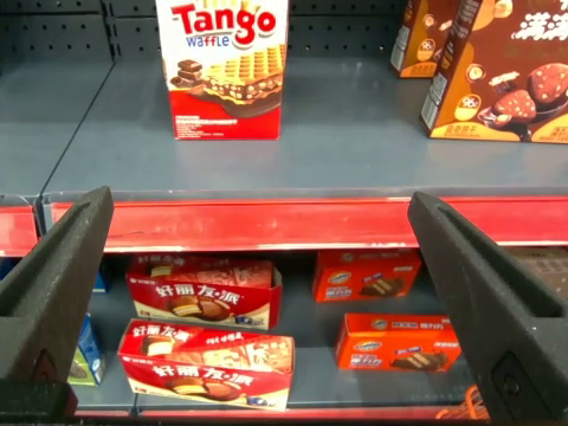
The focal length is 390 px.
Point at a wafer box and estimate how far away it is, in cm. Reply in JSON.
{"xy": [219, 65], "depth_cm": 34.6}
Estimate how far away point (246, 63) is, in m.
0.344
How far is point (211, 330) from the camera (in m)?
0.557
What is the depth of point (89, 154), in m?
0.381
